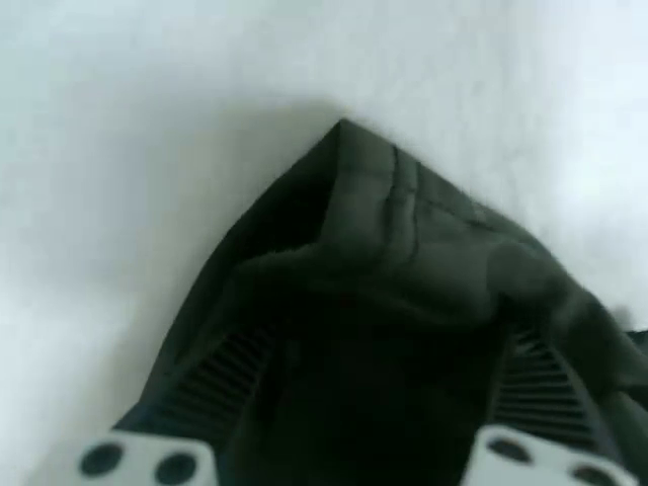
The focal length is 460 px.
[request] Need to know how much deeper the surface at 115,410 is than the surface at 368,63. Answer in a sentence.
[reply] The offset in depth of the surface at 115,410 relative to the surface at 368,63 is 0.030 metres.
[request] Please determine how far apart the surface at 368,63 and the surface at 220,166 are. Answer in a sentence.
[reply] The distance of the surface at 368,63 from the surface at 220,166 is about 0.043 metres.
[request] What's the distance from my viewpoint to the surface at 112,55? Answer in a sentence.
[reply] The camera is separated from the surface at 112,55 by 0.103 metres.
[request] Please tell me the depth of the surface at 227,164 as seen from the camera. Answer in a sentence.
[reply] The surface at 227,164 appears at a camera distance of 0.112 metres.
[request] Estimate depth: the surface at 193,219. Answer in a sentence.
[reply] Along the camera's viewing axis, the surface at 193,219 is 0.117 metres out.
